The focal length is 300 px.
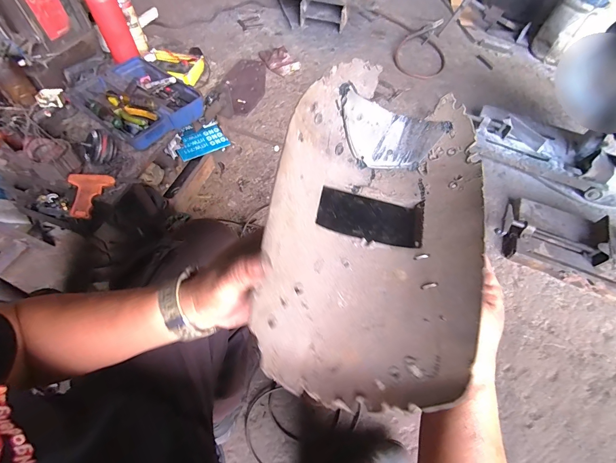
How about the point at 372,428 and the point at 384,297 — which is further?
the point at 372,428

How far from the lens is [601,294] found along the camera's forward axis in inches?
37.55

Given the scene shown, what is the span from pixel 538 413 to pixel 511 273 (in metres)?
0.396

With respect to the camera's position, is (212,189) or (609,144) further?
(609,144)

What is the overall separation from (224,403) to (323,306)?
0.483 meters

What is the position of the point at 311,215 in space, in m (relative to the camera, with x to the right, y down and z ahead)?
(0.003, -0.016, 0.302)

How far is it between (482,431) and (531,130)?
138.0 centimetres

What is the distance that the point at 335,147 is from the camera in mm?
332

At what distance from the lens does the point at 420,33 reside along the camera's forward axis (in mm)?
1664

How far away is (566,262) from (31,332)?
128.0 cm

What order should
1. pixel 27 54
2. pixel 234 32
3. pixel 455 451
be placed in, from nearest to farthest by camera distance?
pixel 455 451
pixel 27 54
pixel 234 32

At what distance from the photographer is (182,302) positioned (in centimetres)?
29.2

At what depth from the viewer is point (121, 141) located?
0.803 metres

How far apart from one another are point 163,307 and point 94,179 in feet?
1.877

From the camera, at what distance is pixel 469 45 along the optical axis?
5.686 feet

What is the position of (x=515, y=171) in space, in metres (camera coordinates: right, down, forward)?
(0.854, -0.245, 1.252)

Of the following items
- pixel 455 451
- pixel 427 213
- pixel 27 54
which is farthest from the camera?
pixel 27 54

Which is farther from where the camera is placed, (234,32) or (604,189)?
(234,32)

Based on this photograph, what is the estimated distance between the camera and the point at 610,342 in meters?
0.883

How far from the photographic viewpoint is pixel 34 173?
0.704 meters

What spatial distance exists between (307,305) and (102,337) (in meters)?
0.221

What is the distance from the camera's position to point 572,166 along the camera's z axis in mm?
1176

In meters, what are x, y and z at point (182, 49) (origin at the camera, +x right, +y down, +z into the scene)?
(-0.432, -0.629, 1.053)
